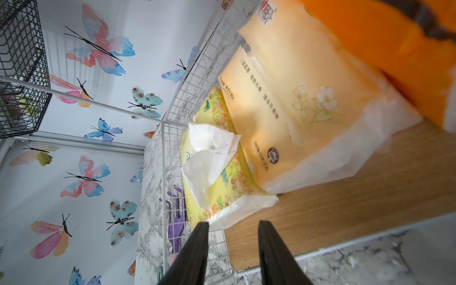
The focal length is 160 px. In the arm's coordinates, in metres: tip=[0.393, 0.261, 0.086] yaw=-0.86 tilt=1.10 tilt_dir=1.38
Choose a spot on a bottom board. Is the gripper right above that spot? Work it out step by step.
Bottom board: pixel (369, 197)
Spot straight below the gripper: (290, 222)
Offset right in the picture ≈ 0.056 m
Offset up in the picture ≈ 0.019 m
Picture right, in the arm's axes = (cos(yaw), sin(yaw)) = (cos(-0.86), sin(-0.86)) = (0.652, -0.758)
Picture up, in the arm's axes = (-sin(yaw), cos(yaw)) = (0.758, 0.652)
Move = offset right * picture right + offset up * picture up = 0.056 * (0.652, -0.758) + 0.019 * (0.758, 0.652) = (0.051, -0.030) m
New position = tip + move = (0.393, 0.261) + (0.051, -0.030) = (0.444, 0.231) m
Length of the move = sqrt(0.051^2 + (-0.030)^2) = 0.059 m
Lined up (within 0.02 m)? 0.059 >= 0.02, so no
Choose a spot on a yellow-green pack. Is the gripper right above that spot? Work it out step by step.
Yellow-green pack: pixel (222, 188)
Spot straight below the gripper: (290, 222)
Offset right in the picture ≈ -0.027 m
Offset up in the picture ≈ 0.025 m
Picture right, in the arm's axes = (cos(yaw), sin(yaw)) = (cos(-0.86), sin(-0.86)) = (0.652, -0.758)
Picture up, in the arm's axes = (-sin(yaw), cos(yaw)) = (0.758, 0.652)
Move = offset right * picture right + offset up * picture up = -0.027 * (0.652, -0.758) + 0.025 * (0.758, 0.652) = (0.001, 0.037) m
New position = tip + move = (0.393, 0.261) + (0.001, 0.037) = (0.394, 0.298) m
Length of the move = sqrt(0.001^2 + 0.037^2) = 0.037 m
Lined up (within 0.02 m)? 0.037 >= 0.02, so no
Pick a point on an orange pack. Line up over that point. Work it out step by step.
Orange pack: pixel (394, 49)
Spot straight below the gripper: (290, 222)
Offset right in the picture ≈ 0.085 m
Offset up in the picture ≈ 0.064 m
Picture right, in the arm's axes = (cos(yaw), sin(yaw)) = (cos(-0.86), sin(-0.86)) = (0.652, -0.758)
Picture up, in the arm's axes = (-sin(yaw), cos(yaw)) = (0.758, 0.652)
Move = offset right * picture right + offset up * picture up = 0.085 * (0.652, -0.758) + 0.064 * (0.758, 0.652) = (0.104, -0.023) m
New position = tip + move = (0.393, 0.261) + (0.104, -0.023) = (0.497, 0.238) m
Length of the move = sqrt(0.104^2 + (-0.023)^2) = 0.107 m
Lined up to begin with (within 0.02 m)? 0.107 >= 0.02, so no
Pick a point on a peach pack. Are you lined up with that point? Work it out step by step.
Peach pack: pixel (296, 111)
Spot straight below the gripper: (290, 222)
Offset right in the picture ≈ 0.039 m
Offset up in the picture ≈ 0.067 m
Picture right, in the arm's axes = (cos(yaw), sin(yaw)) = (cos(-0.86), sin(-0.86)) = (0.652, -0.758)
Picture up, in the arm's axes = (-sin(yaw), cos(yaw)) = (0.758, 0.652)
Move = offset right * picture right + offset up * picture up = 0.039 * (0.652, -0.758) + 0.067 * (0.758, 0.652) = (0.076, 0.014) m
New position = tip + move = (0.393, 0.261) + (0.076, 0.014) = (0.469, 0.275) m
Length of the move = sqrt(0.076^2 + 0.014^2) = 0.077 m
Lined up (within 0.02 m)? 0.077 >= 0.02, so no
